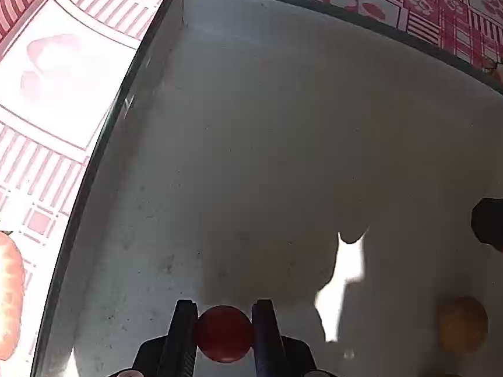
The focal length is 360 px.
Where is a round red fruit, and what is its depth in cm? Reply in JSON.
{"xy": [223, 334], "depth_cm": 11.0}
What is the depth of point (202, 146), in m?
0.160
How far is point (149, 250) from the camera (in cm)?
14.7
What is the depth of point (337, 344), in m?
0.143
